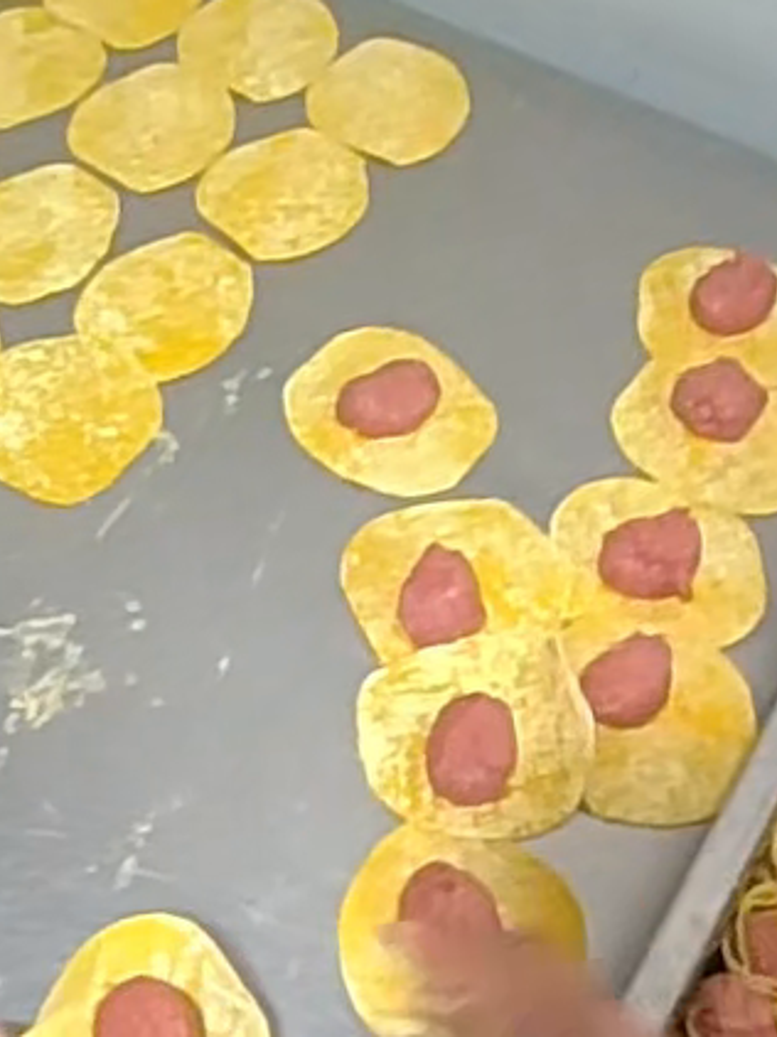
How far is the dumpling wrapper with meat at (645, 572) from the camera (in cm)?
58.9
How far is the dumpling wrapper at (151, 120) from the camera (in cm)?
72.9
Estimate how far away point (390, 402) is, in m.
0.62
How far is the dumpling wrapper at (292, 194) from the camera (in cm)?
70.8
